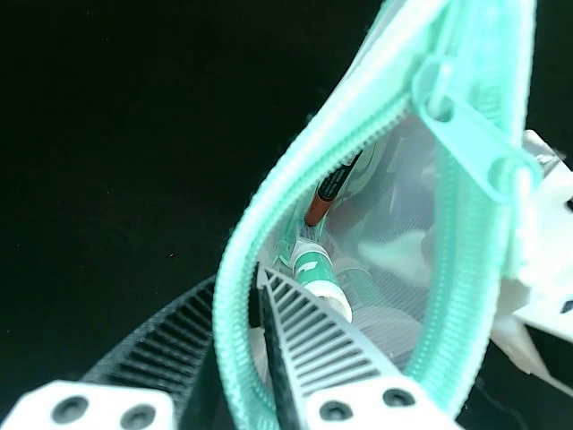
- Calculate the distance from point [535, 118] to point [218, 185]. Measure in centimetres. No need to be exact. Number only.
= 18
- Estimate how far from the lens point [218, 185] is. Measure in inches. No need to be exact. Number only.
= 9
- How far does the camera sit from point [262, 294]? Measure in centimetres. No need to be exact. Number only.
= 12
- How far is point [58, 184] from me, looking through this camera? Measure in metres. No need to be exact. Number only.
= 0.24
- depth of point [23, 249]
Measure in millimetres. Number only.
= 243
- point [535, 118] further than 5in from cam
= yes
